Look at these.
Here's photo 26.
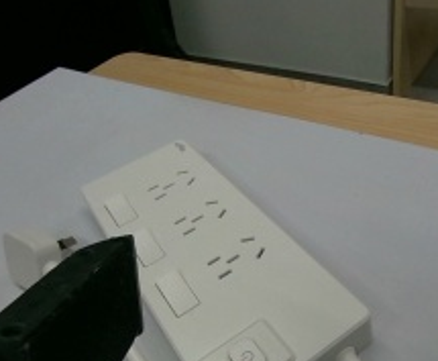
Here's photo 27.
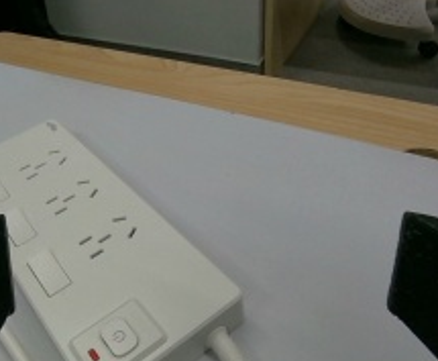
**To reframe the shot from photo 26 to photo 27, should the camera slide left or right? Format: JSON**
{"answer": "right"}

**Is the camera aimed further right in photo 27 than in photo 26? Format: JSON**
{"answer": "yes"}

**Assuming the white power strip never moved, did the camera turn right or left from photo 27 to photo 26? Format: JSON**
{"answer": "left"}

